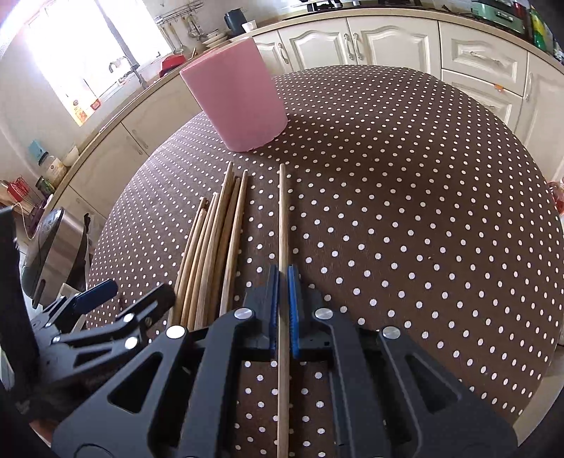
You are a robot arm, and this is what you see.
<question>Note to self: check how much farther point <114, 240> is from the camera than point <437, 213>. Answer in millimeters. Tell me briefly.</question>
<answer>Taking point <437, 213> as the reference, point <114, 240> is farther away by 115 mm.</answer>
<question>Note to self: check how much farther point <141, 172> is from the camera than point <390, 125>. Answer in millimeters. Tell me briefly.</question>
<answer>Taking point <390, 125> as the reference, point <141, 172> is farther away by 140 mm.</answer>
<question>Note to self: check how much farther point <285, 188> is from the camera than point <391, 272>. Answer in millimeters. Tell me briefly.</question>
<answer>Taking point <391, 272> as the reference, point <285, 188> is farther away by 59 mm.</answer>
